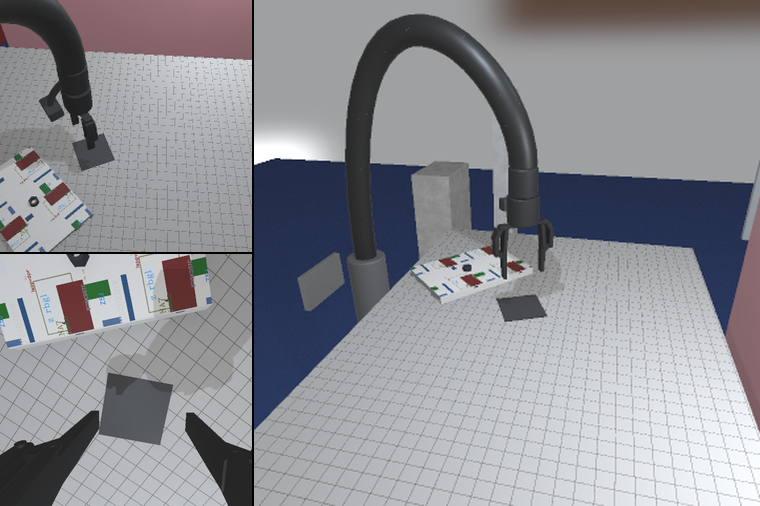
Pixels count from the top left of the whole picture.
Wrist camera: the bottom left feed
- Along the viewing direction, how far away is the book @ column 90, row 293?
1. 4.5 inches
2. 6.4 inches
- 2
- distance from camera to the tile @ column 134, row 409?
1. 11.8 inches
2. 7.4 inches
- 2
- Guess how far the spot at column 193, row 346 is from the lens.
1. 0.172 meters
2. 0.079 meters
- 1
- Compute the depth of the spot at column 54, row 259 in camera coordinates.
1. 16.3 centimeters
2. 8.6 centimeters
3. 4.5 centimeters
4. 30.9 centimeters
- 1
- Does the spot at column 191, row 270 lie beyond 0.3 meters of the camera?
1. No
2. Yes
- 1
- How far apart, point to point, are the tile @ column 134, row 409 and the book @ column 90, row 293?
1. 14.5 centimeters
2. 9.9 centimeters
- 1
